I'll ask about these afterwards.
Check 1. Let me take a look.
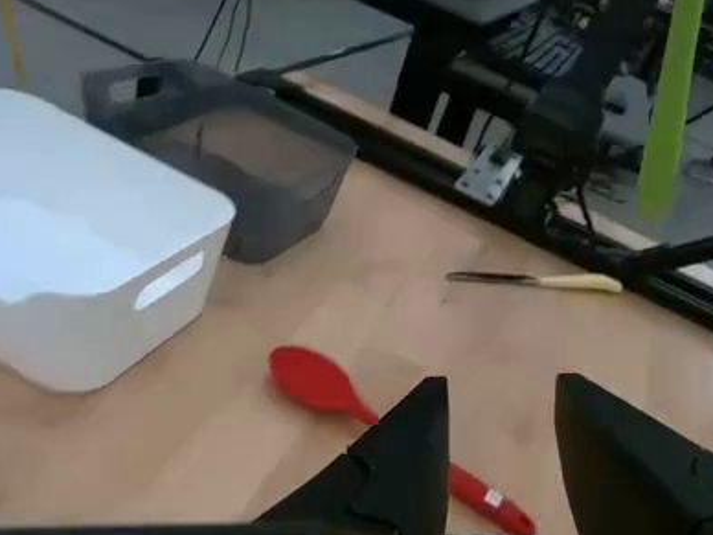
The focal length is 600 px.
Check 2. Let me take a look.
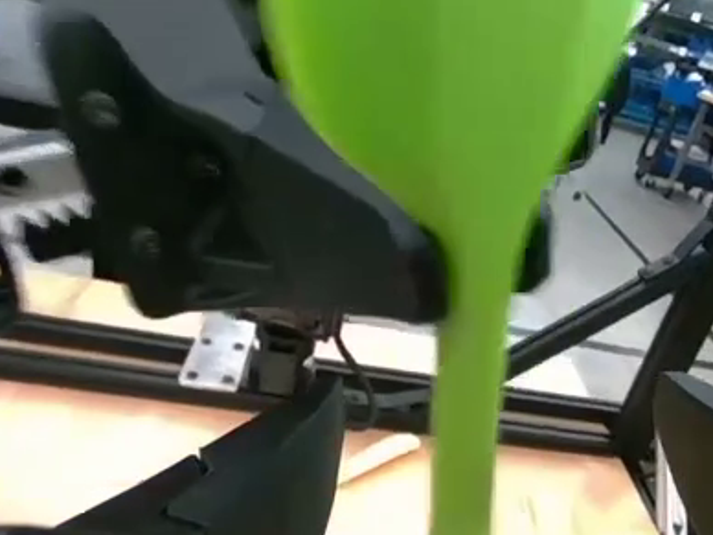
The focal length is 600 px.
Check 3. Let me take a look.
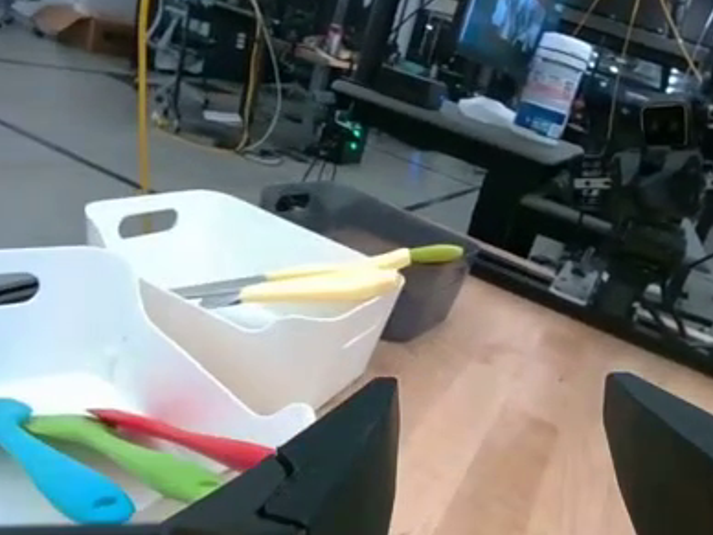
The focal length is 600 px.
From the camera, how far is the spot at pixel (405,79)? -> 44.8 inches
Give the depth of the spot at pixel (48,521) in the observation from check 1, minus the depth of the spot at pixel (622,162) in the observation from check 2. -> -180.0 inches
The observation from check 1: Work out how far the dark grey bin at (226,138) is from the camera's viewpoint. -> 24.5 inches
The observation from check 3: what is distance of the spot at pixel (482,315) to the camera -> 25.1 inches
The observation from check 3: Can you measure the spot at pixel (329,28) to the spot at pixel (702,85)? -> 168.1 inches
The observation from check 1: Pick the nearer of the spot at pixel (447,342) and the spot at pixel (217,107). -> the spot at pixel (447,342)
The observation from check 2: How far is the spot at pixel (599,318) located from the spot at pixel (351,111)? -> 18.8 inches
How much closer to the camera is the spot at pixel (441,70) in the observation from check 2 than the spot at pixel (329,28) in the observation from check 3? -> 174.7 inches
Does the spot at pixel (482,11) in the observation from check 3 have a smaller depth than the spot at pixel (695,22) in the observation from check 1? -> nope
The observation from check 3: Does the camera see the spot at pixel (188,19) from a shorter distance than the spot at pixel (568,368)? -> nope
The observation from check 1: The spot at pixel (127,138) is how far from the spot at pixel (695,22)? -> 18.6 inches
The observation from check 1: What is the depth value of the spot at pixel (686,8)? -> 8.8 inches
